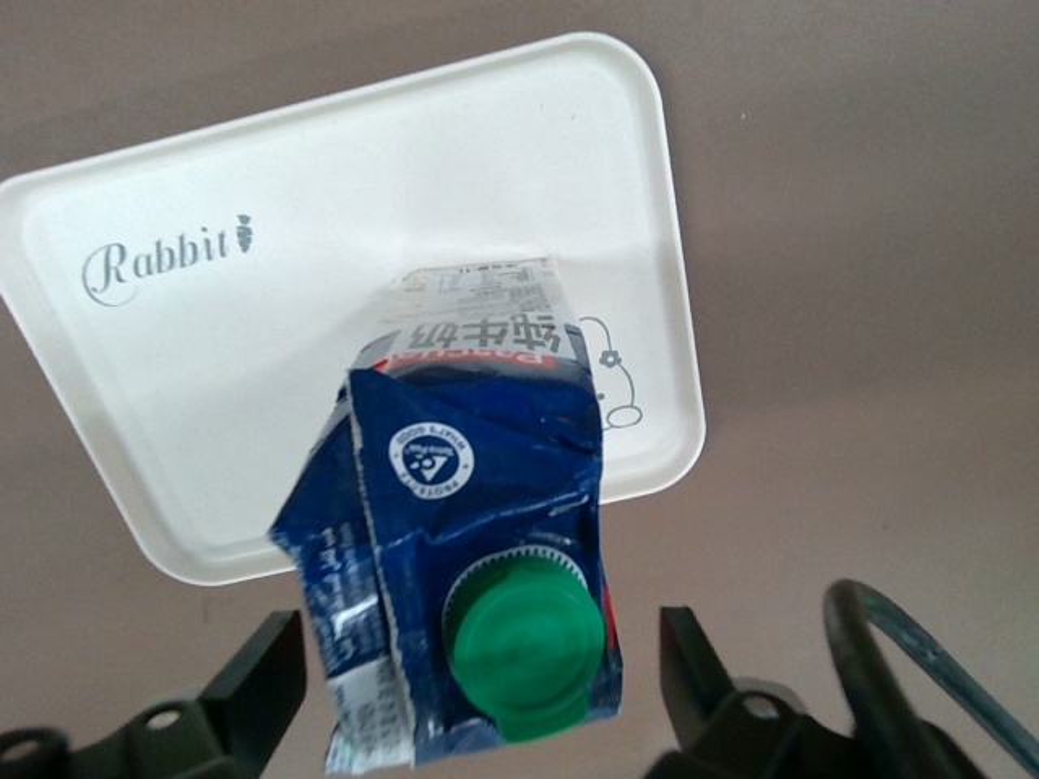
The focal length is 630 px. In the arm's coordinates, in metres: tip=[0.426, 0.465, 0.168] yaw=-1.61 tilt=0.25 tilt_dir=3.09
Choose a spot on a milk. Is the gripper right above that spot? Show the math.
Milk: pixel (469, 469)
Where the gripper would land: (482, 620)
Offset right in the image ≈ 0.000 m
Offset up in the image ≈ 0.054 m
Image right, in the arm's axes = (cos(yaw), sin(yaw)) = (cos(-1.61), sin(-1.61)) = (-0.039, -0.999)
Image up, in the arm's axes = (-sin(yaw), cos(yaw)) = (0.999, -0.039)
Move = offset right × image right + offset up × image up = 0.000 × (-0.039, -0.999) + 0.054 × (0.999, -0.039) = (0.054, -0.002) m
New position = tip + move = (0.426, 0.465) + (0.054, -0.002) = (0.480, 0.463) m
Length of the move = √(0.054² + (-0.002)²) = 0.054 m
Lined up (within 0.02 m)? 0.054 ≥ 0.02, so no
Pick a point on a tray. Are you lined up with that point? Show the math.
Tray: pixel (327, 197)
Where the gripper would land: (482, 620)
Offset right in the image ≈ -0.073 m
Offset up in the image ≈ 0.096 m
Image right, in the arm's axes = (cos(yaw), sin(yaw)) = (cos(-1.61), sin(-1.61)) = (-0.039, -0.999)
Image up, in the arm's axes = (-sin(yaw), cos(yaw)) = (0.999, -0.039)
Move = offset right × image right + offset up × image up = -0.073 × (-0.039, -0.999) + 0.096 × (0.999, -0.039) = (0.099, 0.069) m
New position = tip + move = (0.426, 0.465) + (0.099, 0.069) = (0.525, 0.534) m
Length of the move = √(0.099² + 0.069²) = 0.121 m
Lined up (within 0.02 m)? 0.121 ≥ 0.02, so no
